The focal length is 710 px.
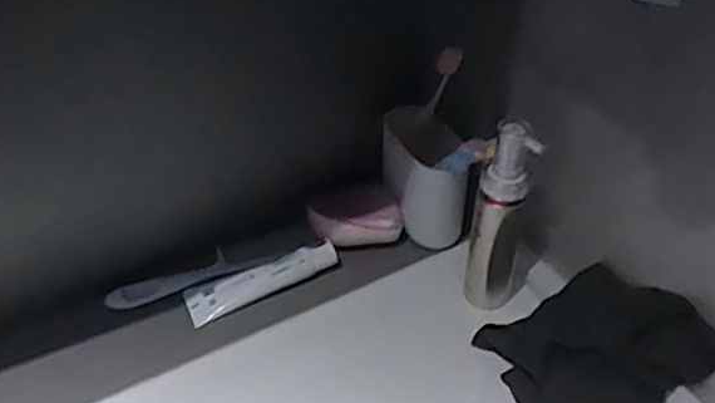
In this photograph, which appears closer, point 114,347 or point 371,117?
point 114,347

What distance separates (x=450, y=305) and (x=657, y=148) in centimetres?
21.5

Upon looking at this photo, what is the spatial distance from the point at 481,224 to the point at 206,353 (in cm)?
25.3

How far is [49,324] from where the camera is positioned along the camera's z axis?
0.630 meters

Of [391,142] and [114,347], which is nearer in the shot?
[114,347]

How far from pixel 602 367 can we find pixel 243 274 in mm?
312

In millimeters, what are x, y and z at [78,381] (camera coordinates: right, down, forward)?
(-222, 143, 569)

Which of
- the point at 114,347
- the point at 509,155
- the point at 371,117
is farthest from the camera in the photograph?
the point at 371,117

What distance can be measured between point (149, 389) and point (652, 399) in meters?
0.390

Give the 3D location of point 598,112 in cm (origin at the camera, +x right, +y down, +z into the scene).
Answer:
(20.0, -7.4, 59.1)

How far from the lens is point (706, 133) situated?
1.803 ft

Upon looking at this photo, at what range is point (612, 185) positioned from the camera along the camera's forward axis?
1.947ft

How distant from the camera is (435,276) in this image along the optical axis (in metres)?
0.657

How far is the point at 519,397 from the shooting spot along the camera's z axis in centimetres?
55.9

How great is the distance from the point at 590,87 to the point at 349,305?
27.7 centimetres

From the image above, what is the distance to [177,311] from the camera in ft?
2.045

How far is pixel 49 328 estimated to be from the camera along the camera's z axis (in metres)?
0.626

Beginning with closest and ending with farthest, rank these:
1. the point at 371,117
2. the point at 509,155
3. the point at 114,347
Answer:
the point at 509,155 < the point at 114,347 < the point at 371,117

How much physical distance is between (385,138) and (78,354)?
0.330 meters

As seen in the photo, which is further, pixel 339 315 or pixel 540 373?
pixel 339 315

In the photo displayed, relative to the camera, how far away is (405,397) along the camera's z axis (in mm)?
571

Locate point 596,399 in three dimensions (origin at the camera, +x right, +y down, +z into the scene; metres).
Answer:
(0.182, 0.151, 0.545)

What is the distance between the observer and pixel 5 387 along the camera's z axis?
56.6cm
